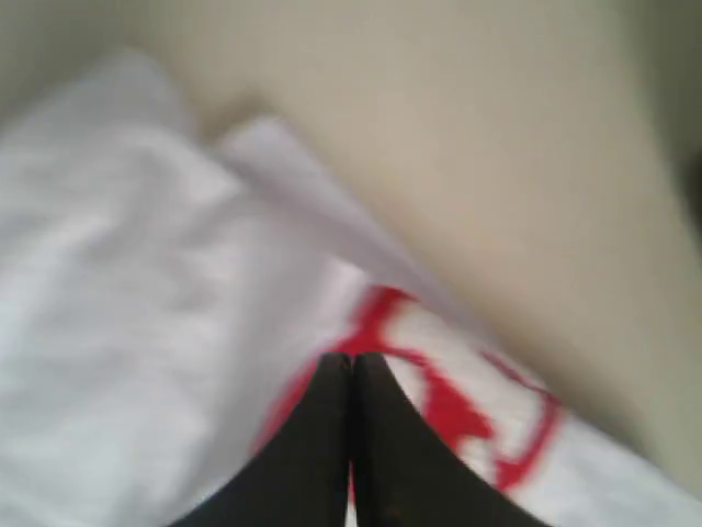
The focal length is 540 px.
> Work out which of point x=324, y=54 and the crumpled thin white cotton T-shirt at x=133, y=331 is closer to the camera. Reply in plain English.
The crumpled thin white cotton T-shirt at x=133, y=331 is the nearer one.
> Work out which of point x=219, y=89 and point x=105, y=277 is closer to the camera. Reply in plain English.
Point x=105, y=277 is the nearer one.
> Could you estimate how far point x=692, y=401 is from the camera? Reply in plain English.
It's roughly 262 millimeters from the lens.
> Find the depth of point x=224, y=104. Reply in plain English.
About 260 millimeters.
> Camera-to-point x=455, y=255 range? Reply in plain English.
The depth is 257 millimeters.
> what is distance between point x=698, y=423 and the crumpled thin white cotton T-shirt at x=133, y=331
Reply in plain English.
Around 258 millimeters.
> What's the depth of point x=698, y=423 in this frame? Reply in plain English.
Its depth is about 258 millimeters.
